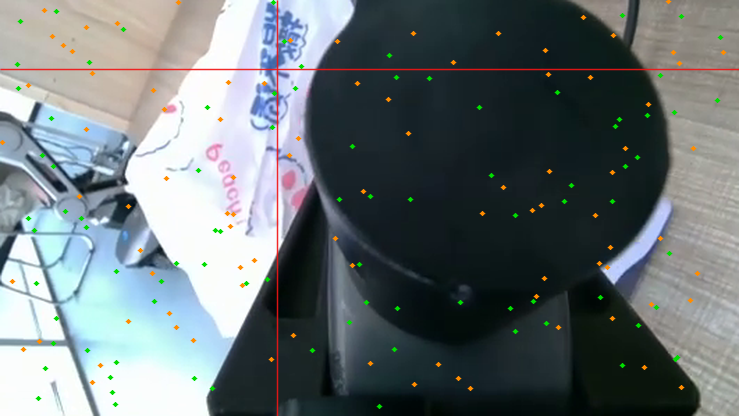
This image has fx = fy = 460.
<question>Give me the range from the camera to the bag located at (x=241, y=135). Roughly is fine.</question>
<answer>The picture puts the bag located at (x=241, y=135) at a depth of 390 millimeters.</answer>
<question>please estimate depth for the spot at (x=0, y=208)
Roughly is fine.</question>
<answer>From the lens, the spot at (x=0, y=208) is about 2158 millimeters away.</answer>
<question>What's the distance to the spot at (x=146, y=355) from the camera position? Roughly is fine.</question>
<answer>The spot at (x=146, y=355) lies at roughly 1922 millimeters from the camera.</answer>
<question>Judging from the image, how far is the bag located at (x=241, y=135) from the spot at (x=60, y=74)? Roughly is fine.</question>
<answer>The vector from the bag located at (x=241, y=135) to the spot at (x=60, y=74) has a length of 443 millimeters.</answer>
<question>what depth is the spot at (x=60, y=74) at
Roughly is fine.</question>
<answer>The distance from the camera to the spot at (x=60, y=74) comes out to 652 millimeters.</answer>
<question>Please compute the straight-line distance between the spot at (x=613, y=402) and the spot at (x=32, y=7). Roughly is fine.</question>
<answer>The spot at (x=32, y=7) lies at a distance from the spot at (x=613, y=402) of about 787 millimeters.</answer>
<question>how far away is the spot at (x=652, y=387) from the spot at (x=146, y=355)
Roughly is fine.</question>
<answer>Straight-line distance, the spot at (x=146, y=355) to the spot at (x=652, y=387): 2174 millimeters.</answer>
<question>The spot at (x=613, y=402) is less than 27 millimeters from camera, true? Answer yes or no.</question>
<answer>no</answer>
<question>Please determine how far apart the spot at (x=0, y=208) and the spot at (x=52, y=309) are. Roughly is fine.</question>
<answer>The distance separating the spot at (x=0, y=208) and the spot at (x=52, y=309) is roughly 809 millimeters.</answer>
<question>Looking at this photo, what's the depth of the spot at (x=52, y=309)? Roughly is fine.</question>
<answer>The spot at (x=52, y=309) appears at a camera distance of 2691 millimeters.</answer>
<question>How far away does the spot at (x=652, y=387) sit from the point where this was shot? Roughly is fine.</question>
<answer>The spot at (x=652, y=387) lies at roughly 69 millimeters from the camera.</answer>
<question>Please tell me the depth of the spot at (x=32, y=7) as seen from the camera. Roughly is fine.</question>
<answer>The scene depth at the spot at (x=32, y=7) is 609 millimeters.</answer>
